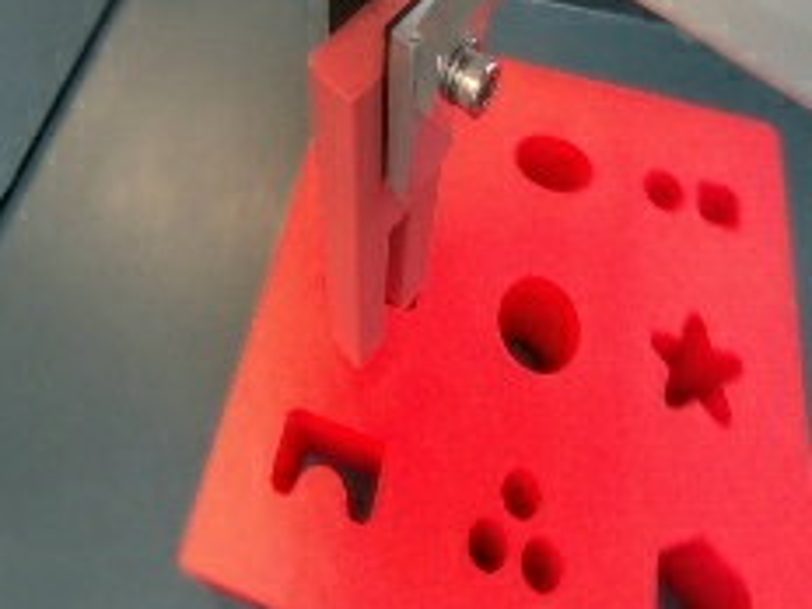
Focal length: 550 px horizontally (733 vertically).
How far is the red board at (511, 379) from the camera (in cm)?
23.2
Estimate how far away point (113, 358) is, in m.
0.295
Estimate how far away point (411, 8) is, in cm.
12.4
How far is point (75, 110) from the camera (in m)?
0.366
